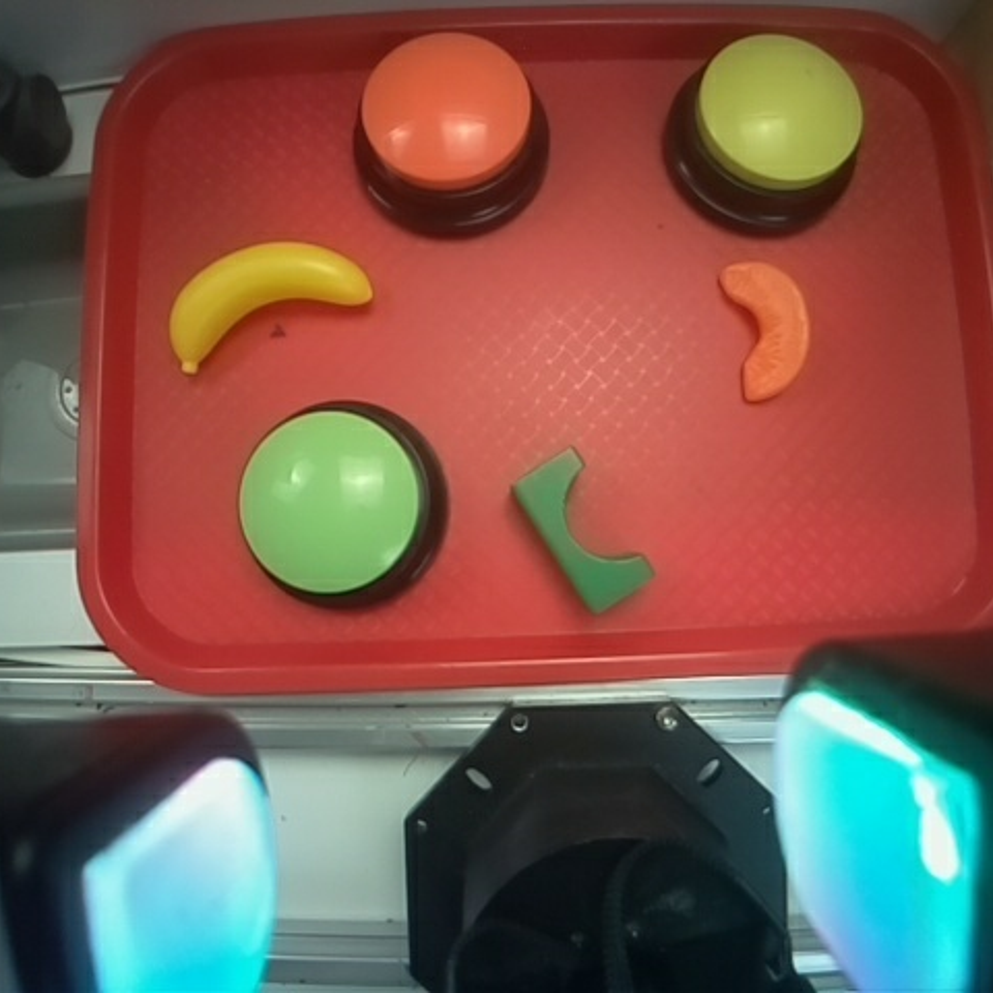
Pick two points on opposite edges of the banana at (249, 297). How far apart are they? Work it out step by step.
Actual size ~ 7.9 cm
Endpoints: (169, 330), (348, 259)
Apparent size = sqrt((348 - 169)**2 + (330 - 259)**2) = 193 px
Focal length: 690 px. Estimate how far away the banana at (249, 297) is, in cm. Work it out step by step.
Distance = focal length * actual size / apparent size = 690 * 7.9 / 193 = 28.2 cm
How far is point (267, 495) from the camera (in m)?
0.255
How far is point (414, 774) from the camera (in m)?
0.285
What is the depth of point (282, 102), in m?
0.301
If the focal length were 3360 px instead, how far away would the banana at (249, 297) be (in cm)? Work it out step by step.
Distance = focal length * actual size / apparent size = 3360 * 7.9 / 193 = 137.5 cm
